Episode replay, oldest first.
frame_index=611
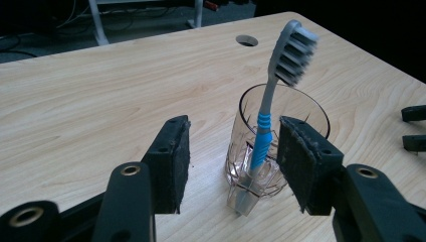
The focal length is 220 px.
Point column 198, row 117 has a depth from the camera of 303mm.
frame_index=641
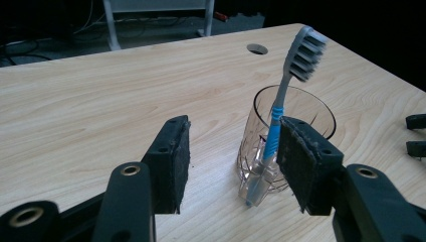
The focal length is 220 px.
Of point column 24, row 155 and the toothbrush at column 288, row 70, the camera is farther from point column 24, row 155.
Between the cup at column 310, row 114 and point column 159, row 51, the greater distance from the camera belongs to point column 159, row 51.
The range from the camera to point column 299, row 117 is 244mm.
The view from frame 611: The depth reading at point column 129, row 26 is 1718mm.
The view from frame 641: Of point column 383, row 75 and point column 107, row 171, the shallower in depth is point column 107, row 171.
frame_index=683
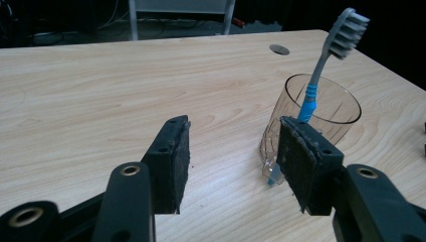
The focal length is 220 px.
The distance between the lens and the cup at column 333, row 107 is 250mm.
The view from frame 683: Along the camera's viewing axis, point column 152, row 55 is 402mm out.
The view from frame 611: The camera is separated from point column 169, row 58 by 389mm.
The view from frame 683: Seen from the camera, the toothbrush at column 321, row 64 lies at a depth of 163mm.
